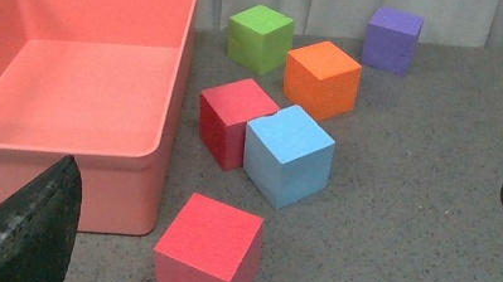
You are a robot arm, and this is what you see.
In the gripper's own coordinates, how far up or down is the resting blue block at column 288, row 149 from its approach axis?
196 millimeters down
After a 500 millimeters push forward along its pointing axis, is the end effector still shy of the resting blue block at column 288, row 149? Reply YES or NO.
NO
